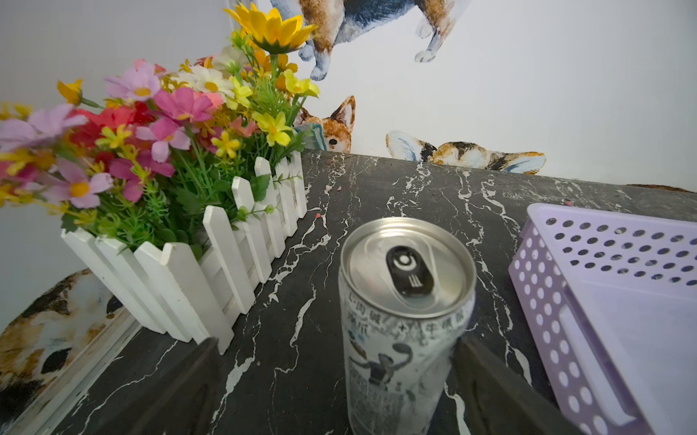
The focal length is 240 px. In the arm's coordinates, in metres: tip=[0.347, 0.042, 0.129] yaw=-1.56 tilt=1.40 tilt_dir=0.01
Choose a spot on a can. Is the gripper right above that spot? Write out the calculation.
Can: pixel (412, 339)
Where the gripper would land: (341, 350)
Error right in the image ≈ 0.023 m
Error up in the image ≈ -0.006 m (measured in the arm's xy plane; from this camera angle, the point appears above the landing spot)
Image right, in the arm's axes = (cos(yaw), sin(yaw)) = (cos(-1.56), sin(-1.56)) = (0.011, -1.000)
Image up, in the arm's axes = (-sin(yaw), cos(yaw)) = (1.000, 0.011)
Move = error right × image right + error up × image up = 0.023 × (0.011, -1.000) + (-0.006) × (1.000, 0.011) = (-0.006, -0.023) m
Goal = tip + move = (0.347, 0.042) + (-0.006, -0.023) = (0.341, 0.019) m
Distance to move = √((-0.006)² + (-0.023)²) = 0.024 m
Lined up (within 0.02 m)? 0.024 ≥ 0.02, so no
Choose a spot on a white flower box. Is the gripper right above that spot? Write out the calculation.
White flower box: pixel (187, 298)
Where the gripper would land: (341, 350)
Error right in the image ≈ -0.101 m
Error up in the image ≈ 0.052 m
Image right, in the arm's axes = (cos(yaw), sin(yaw)) = (cos(-1.56), sin(-1.56)) = (0.011, -1.000)
Image up, in the arm's axes = (-sin(yaw), cos(yaw)) = (1.000, 0.011)
Move = error right × image right + error up × image up = -0.101 × (0.011, -1.000) + 0.052 × (1.000, 0.011) = (0.051, 0.102) m
Goal = tip + move = (0.347, 0.042) + (0.051, 0.102) = (0.398, 0.144) m
Distance to move = √(0.051² + 0.102²) = 0.114 m
Lined up (within 0.02 m)? 0.114 ≥ 0.02, so no
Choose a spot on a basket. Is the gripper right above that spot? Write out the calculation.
Basket: pixel (603, 272)
Where the gripper would land: (341, 350)
Error right in the image ≈ 0.273 m
Error up in the image ≈ 0.119 m
Image right, in the arm's axes = (cos(yaw), sin(yaw)) = (cos(-1.56), sin(-1.56)) = (0.011, -1.000)
Image up, in the arm's axes = (-sin(yaw), cos(yaw)) = (1.000, 0.011)
Move = error right × image right + error up × image up = 0.273 × (0.011, -1.000) + 0.119 × (1.000, 0.011) = (0.122, -0.272) m
Goal = tip + move = (0.347, 0.042) + (0.122, -0.272) = (0.469, -0.230) m
Distance to move = √(0.122² + (-0.272)²) = 0.298 m
Lined up (within 0.02 m)? 0.298 ≥ 0.02, so no
